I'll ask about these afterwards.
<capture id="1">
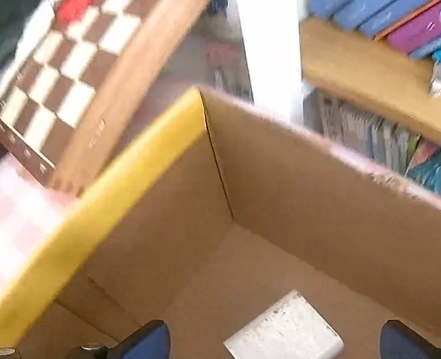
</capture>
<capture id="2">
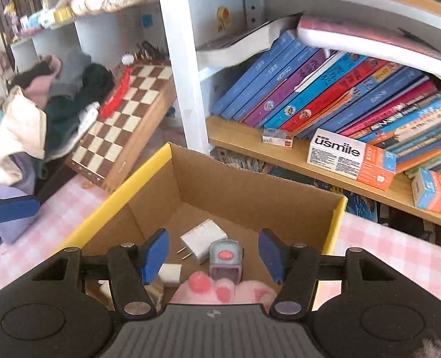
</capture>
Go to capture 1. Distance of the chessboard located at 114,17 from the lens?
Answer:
Roughly 30.2cm.
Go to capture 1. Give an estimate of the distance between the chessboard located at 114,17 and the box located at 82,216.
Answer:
Roughly 20.4cm.
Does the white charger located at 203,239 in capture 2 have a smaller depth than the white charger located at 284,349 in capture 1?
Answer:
No.
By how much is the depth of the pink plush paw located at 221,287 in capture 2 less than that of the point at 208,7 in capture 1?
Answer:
15.0cm.
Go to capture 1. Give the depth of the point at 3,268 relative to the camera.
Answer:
Roughly 30.0cm.
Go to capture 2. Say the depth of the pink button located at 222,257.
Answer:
Roughly 28.5cm.
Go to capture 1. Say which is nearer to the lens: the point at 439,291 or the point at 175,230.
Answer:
The point at 439,291.
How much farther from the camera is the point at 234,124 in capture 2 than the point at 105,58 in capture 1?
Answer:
21.5cm.
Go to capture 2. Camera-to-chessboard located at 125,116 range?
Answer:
Roughly 45.2cm.
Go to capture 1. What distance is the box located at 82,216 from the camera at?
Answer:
Roughly 16.4cm.
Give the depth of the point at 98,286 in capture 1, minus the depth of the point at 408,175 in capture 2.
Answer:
-17.8cm.
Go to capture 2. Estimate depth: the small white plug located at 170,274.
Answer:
Roughly 29.9cm.
